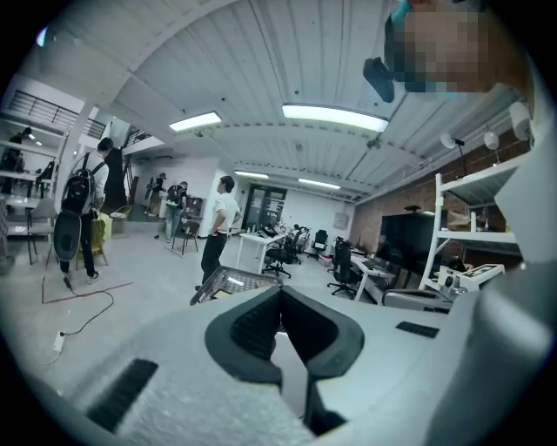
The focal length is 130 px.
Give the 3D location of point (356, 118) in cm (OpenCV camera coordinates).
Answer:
(86.3, -114.4, 110.5)

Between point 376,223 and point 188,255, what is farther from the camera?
point 376,223

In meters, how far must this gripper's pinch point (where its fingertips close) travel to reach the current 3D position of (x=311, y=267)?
4.078

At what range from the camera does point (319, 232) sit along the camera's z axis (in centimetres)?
469.7

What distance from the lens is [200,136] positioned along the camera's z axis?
213.5 cm

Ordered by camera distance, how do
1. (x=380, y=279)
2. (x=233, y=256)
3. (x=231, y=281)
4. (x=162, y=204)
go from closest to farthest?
1. (x=231, y=281)
2. (x=380, y=279)
3. (x=233, y=256)
4. (x=162, y=204)

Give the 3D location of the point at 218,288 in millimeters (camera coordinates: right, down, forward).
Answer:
(-421, 466, 817)

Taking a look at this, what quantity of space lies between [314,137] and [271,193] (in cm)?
309.2

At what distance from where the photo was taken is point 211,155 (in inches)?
153.92

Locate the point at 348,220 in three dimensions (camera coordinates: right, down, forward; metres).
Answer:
(2.582, -0.053, 4.502)

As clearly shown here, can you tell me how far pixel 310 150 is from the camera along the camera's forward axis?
2.713m

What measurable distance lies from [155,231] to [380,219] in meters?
6.217

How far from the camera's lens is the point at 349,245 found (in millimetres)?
2271

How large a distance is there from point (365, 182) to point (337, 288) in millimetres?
3144

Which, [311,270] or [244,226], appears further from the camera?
[244,226]

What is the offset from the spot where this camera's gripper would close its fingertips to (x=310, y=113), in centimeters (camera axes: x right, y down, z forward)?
(36.2, -131.1, 113.7)

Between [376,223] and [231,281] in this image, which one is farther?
[376,223]

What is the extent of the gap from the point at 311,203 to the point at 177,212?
4.206 m

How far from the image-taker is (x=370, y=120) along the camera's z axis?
105.0 cm

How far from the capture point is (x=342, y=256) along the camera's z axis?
91.18 inches

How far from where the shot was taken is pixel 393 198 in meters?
2.447

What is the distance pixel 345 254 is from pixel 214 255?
7.167ft

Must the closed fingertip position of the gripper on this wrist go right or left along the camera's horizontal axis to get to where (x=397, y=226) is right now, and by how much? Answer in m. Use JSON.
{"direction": "right", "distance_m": 1.751}

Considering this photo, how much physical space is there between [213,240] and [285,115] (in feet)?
5.819

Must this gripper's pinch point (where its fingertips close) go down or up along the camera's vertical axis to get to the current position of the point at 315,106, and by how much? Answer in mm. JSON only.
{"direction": "up", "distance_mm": 1305}

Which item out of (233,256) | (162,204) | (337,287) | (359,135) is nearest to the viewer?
(359,135)

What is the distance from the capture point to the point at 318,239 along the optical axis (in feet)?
15.417
